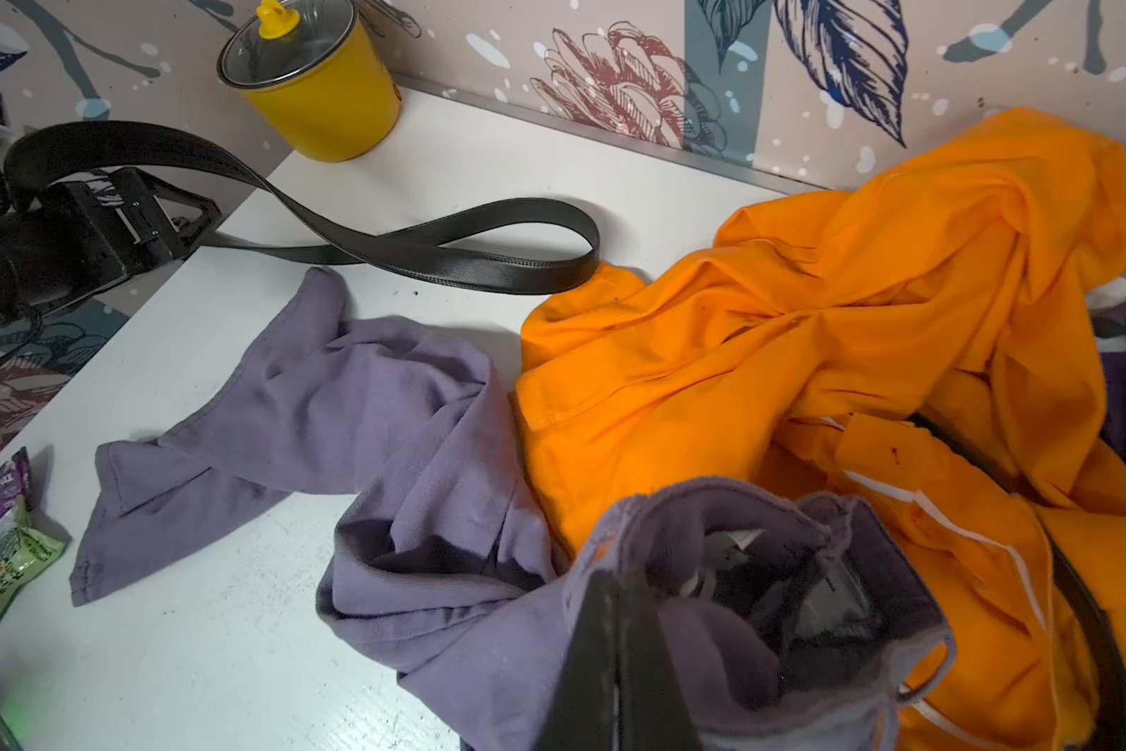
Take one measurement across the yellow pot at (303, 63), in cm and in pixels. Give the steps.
Physical span ≈ 15.4 cm
Edge pixels: (272, 124), (363, 27)
Span in the image = √((363 - 272)² + (124 - 27)²) = 133 px
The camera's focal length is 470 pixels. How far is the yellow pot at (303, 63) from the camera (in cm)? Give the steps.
Distance = focal length × physical span / span in the image = 470 × 15.4 / 133 = 54.4 cm
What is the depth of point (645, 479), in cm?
33.9
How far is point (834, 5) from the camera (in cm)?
39.5
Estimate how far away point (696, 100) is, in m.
0.526
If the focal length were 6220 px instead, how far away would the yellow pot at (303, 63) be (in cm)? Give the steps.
Distance = focal length × physical span / span in the image = 6220 × 15.4 / 133 = 720.2 cm
